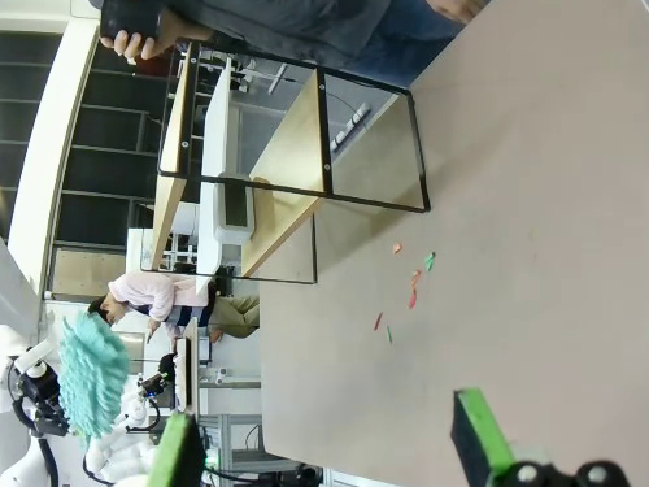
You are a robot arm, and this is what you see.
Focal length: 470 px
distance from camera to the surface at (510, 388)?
47.3cm
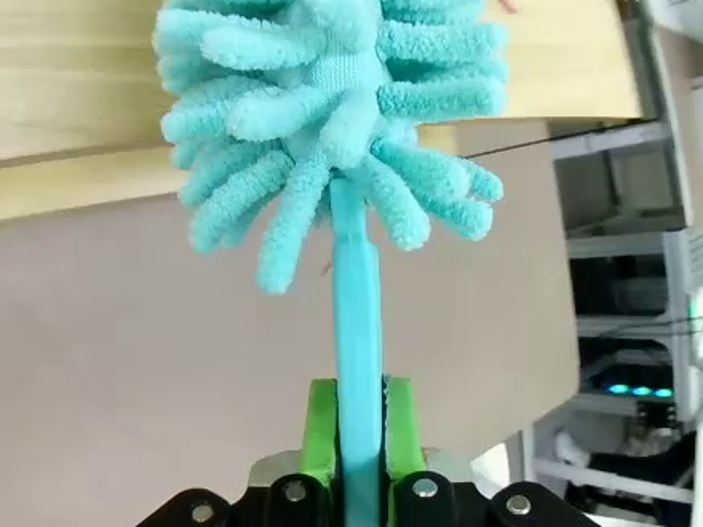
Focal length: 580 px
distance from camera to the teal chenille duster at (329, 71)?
10.4cm
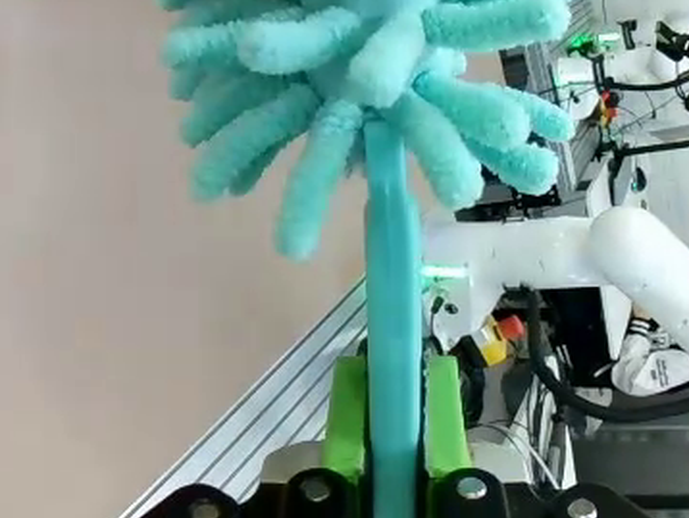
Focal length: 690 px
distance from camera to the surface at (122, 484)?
45.3cm
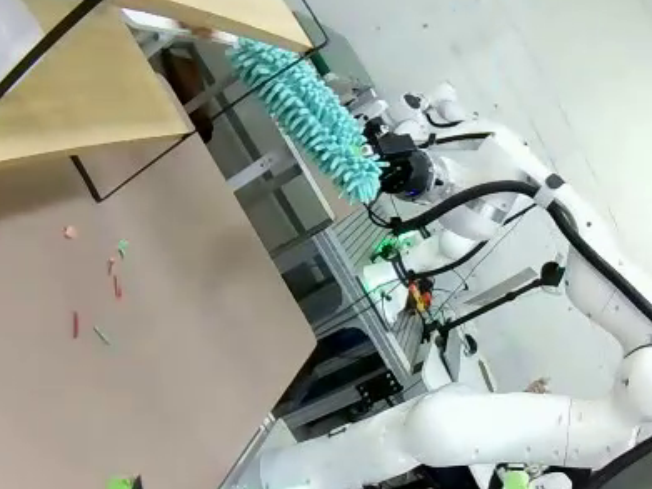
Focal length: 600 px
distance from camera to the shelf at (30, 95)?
46.6cm
